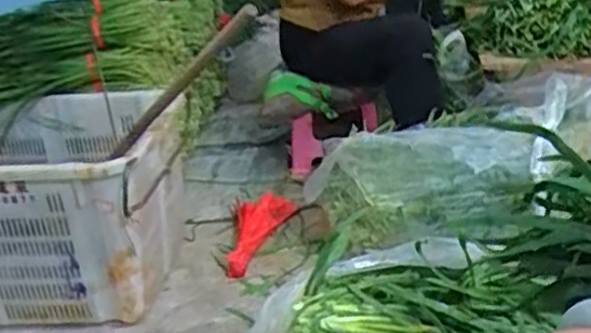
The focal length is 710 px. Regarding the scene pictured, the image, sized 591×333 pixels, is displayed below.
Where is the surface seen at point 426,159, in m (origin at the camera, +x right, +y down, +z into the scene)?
(0.240, -0.013, 1.295)

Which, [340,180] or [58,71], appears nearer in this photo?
[340,180]

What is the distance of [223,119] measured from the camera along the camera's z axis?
2490 mm

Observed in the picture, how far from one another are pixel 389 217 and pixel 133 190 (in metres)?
0.471

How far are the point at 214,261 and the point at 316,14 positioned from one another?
638mm

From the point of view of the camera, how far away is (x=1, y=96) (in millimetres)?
1769

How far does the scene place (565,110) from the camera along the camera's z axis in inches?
51.76

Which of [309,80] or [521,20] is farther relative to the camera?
[309,80]

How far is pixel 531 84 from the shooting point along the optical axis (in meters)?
1.508

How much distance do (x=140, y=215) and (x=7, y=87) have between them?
66.2 centimetres

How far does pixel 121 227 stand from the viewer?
1.321 m

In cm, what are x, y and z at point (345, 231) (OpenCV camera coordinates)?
(9.8, 12.9, 139.7)

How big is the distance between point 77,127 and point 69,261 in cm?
59.9

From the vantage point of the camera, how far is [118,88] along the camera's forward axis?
1770 millimetres

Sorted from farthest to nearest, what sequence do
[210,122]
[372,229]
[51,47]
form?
[210,122]
[51,47]
[372,229]

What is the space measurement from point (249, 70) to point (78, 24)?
0.959 meters

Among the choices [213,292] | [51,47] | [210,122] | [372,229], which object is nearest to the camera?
[372,229]

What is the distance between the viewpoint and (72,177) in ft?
4.189

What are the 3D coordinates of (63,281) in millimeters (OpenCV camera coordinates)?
(-455, 226, 1409)

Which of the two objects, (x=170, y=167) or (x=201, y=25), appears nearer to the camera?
(x=170, y=167)

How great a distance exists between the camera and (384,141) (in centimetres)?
133.6

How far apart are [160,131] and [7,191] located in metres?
0.302

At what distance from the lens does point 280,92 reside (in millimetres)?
1867
